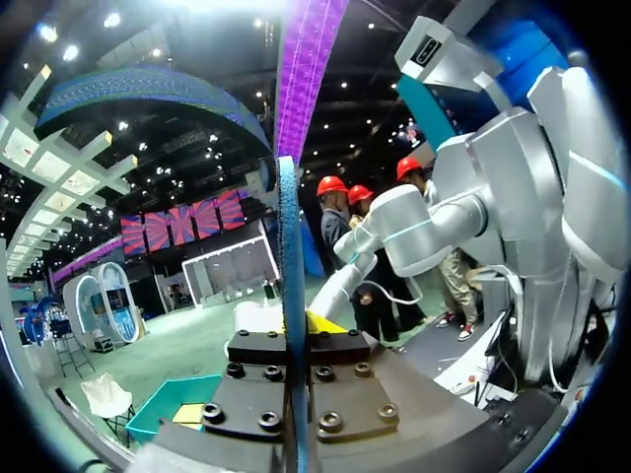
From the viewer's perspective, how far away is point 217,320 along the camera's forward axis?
5.027 m

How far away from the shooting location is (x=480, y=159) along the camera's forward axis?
28.8 cm

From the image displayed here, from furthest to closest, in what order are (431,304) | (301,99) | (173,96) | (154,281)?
(154,281) > (301,99) > (173,96) > (431,304)

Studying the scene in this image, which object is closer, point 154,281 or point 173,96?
point 173,96

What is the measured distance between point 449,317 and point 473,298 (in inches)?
20.72

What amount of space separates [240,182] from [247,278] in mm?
3463

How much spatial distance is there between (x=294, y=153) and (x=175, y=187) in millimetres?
4495

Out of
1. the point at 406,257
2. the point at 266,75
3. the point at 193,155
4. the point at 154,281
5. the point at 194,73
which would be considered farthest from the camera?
the point at 154,281

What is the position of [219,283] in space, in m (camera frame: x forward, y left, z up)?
(6.840, 3.170, -1.691)

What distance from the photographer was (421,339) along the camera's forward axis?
165.4cm

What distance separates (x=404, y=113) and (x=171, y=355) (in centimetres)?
1011.4

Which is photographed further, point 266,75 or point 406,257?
point 266,75

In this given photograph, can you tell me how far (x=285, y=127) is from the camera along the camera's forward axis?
224.54 inches

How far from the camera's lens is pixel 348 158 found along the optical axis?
288.49 inches

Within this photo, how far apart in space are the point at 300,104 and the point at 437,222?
5777 millimetres

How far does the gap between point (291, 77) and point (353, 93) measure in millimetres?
2399

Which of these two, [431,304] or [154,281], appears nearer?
[431,304]

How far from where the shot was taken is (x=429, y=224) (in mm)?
360

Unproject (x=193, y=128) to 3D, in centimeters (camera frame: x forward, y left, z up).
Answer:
(428.1, 295.8, 276.8)

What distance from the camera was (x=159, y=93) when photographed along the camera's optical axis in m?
2.262

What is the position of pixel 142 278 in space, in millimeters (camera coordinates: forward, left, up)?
(6015, 6355, -1631)

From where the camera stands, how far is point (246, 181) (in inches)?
286.30

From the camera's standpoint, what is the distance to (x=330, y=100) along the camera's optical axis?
5432 millimetres
